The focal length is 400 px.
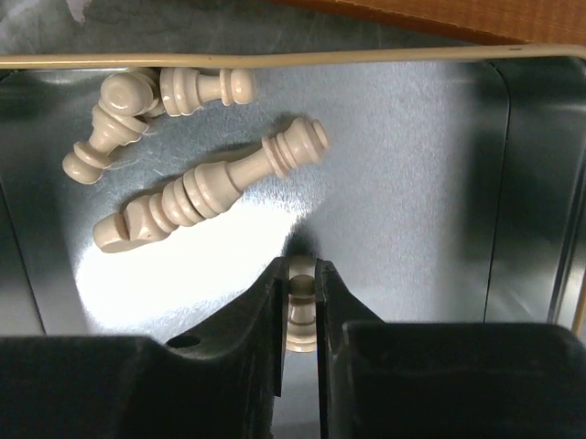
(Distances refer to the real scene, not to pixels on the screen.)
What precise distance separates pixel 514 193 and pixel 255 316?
0.362ft

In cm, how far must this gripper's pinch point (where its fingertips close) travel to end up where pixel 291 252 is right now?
1.1

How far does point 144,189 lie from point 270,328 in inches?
3.13

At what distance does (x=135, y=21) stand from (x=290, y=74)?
0.053 m

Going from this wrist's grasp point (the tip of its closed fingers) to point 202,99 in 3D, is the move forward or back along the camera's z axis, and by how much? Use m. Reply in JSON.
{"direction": "back", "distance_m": 0.024}

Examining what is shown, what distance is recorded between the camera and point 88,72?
0.131 m

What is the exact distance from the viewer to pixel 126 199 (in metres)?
0.147

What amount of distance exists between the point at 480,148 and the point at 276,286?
9.5 cm

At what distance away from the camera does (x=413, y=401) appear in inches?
1.19

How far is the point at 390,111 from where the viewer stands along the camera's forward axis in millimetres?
141

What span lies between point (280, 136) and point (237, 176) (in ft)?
0.063

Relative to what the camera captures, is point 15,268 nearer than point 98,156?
No

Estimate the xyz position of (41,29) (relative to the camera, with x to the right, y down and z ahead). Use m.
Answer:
(-0.080, -0.060, 0.130)

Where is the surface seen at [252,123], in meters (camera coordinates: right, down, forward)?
(-0.014, -0.034, 0.140)

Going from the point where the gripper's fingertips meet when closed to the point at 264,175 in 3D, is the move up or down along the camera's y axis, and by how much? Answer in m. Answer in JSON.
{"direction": "up", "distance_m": 0.033}

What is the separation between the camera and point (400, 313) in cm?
17.0

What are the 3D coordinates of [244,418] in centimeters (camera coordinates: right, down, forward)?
(-0.8, 3.1, 6.3)

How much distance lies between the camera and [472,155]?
5.78 inches

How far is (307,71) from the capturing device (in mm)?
135

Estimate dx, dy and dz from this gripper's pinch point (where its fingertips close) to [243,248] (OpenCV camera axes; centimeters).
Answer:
(-2.4, -0.7, 0.7)

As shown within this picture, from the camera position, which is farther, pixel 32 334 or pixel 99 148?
pixel 32 334

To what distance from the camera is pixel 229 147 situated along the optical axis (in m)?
0.143

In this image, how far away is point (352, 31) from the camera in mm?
133

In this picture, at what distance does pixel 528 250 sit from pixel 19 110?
0.588 feet

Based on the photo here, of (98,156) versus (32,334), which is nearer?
(98,156)
